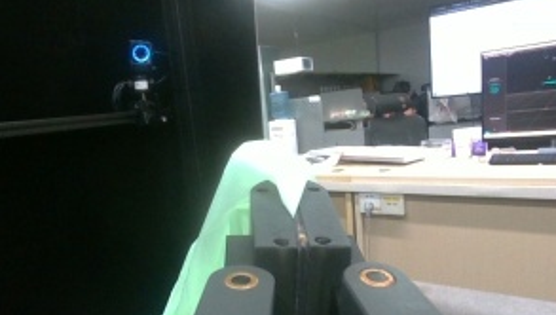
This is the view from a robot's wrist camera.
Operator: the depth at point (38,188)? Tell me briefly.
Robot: The camera is separated from point (38,188) by 1.12 m.
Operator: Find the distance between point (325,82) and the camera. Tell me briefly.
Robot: The image puts point (325,82) at a depth of 4.99 m.
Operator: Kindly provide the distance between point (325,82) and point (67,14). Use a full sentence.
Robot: The real-world distance between point (325,82) and point (67,14) is approximately 4.02 m.
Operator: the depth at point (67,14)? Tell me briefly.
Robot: The camera is separated from point (67,14) by 1.17 m.
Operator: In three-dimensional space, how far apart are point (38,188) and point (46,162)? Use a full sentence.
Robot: A straight line from point (38,188) to point (46,162) would be 0.08 m long.
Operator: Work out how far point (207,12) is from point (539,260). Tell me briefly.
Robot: Straight-line distance, point (207,12) to point (539,260): 1.34 m.
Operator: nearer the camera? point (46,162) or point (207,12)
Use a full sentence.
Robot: Of point (46,162) and point (207,12), the lower depth value goes to point (46,162).
